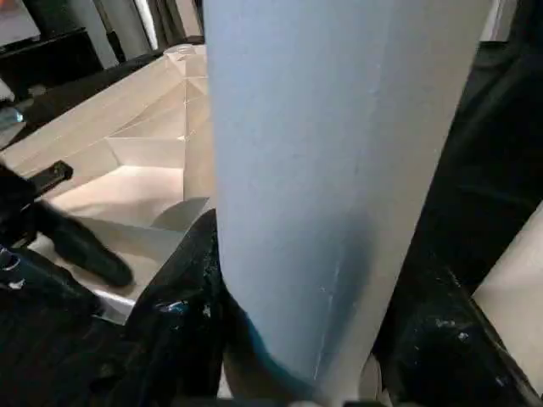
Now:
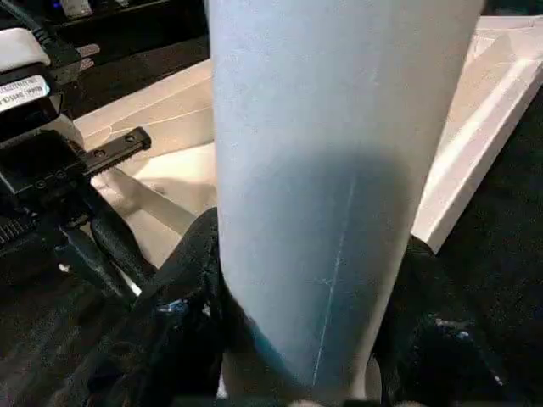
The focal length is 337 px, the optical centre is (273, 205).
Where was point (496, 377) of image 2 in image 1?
on the gripper
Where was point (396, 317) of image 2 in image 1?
on the gripper
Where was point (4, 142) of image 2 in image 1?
out of view
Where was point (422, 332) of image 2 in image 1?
on the gripper
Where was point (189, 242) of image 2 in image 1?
on the gripper
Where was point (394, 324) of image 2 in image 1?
on the gripper
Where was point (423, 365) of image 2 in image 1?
on the gripper
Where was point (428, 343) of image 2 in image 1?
on the gripper
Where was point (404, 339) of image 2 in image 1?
on the gripper
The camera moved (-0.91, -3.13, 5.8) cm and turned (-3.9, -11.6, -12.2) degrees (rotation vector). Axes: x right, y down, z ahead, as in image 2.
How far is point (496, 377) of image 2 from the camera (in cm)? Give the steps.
Match in image 1: it moves with the camera, so can't triangulate
Estimated depth ≈ 5.1 cm
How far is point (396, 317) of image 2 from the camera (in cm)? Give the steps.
Match in image 1: it moves with the camera, so can't triangulate
Estimated depth ≈ 6.8 cm
